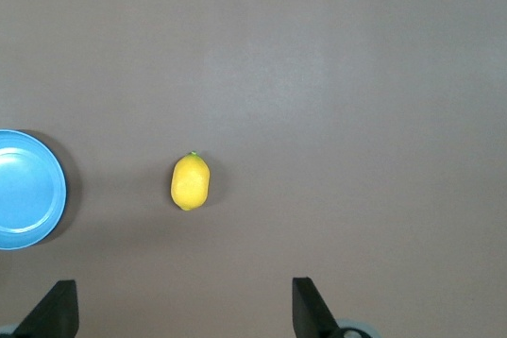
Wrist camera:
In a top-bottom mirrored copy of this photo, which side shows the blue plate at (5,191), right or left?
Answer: left
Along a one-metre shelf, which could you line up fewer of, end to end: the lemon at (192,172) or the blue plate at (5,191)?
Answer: the blue plate
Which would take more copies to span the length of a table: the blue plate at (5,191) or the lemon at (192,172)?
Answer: the lemon
